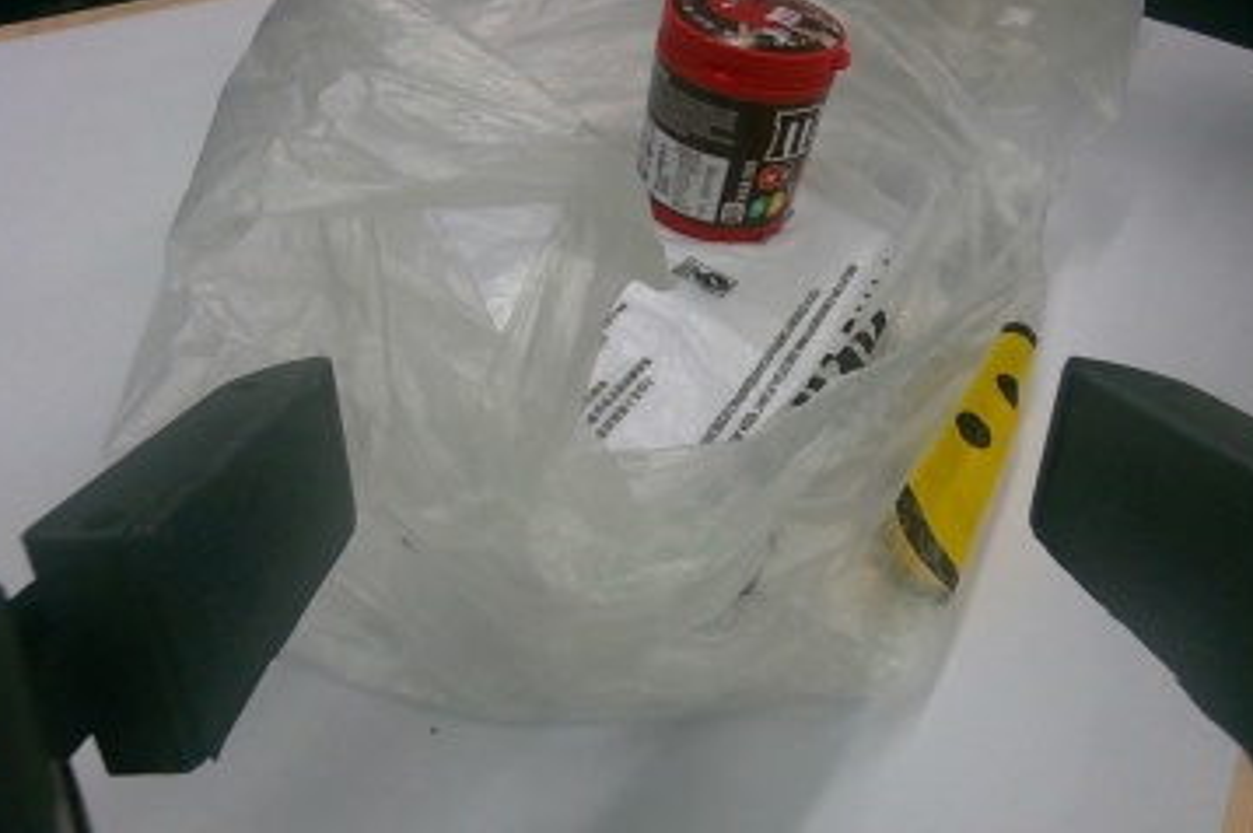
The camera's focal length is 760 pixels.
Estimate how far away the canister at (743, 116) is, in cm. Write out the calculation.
True span ~ 5.9 cm
Edge pixels: (650, 106), (817, 124)
Span in pixels = sqrt((817 - 650)**2 + (124 - 106)**2) = 168 px
Distance = focal length * true span / span in pixels = 760 * 5.9 / 168 = 26.7 cm
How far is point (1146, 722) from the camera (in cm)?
18.2
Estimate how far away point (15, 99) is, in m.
0.301
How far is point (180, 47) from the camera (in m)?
0.351
